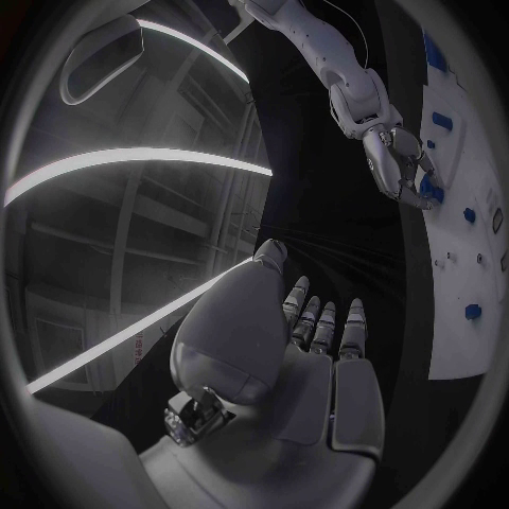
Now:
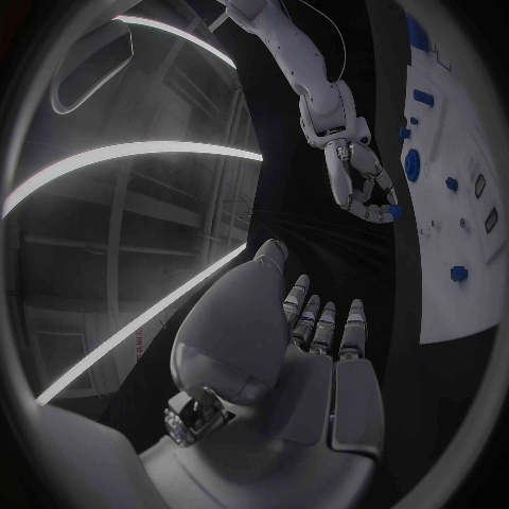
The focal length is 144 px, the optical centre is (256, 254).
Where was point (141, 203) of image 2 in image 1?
[150, 207]
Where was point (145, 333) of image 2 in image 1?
[145, 338]
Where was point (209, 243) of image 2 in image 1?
[215, 253]
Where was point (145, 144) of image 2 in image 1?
[157, 151]
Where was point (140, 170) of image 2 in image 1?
[151, 175]
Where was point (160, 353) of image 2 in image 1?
[159, 360]
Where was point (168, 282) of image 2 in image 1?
[172, 289]
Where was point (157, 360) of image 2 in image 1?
[155, 366]
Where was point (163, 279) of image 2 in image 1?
[167, 285]
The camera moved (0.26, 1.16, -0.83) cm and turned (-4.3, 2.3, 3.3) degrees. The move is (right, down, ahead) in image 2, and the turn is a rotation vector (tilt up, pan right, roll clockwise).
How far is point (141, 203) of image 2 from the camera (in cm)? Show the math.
In image 1: (150, 207)
Lens distortion: too large to triangulate
Depth ≈ 162.8 cm
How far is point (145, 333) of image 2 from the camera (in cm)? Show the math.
In image 1: (145, 338)
Lens distortion: too large to triangulate
Depth ≈ 187.5 cm
